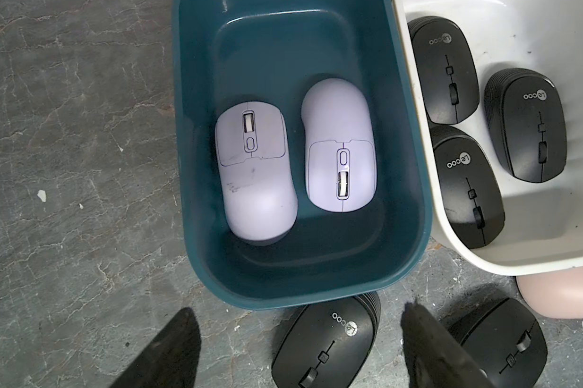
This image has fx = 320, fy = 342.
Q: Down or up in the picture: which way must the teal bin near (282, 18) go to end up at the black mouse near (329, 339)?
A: down
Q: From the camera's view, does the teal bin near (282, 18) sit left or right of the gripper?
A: left
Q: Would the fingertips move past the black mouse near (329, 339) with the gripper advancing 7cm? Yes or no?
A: no
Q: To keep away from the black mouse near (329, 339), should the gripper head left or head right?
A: left
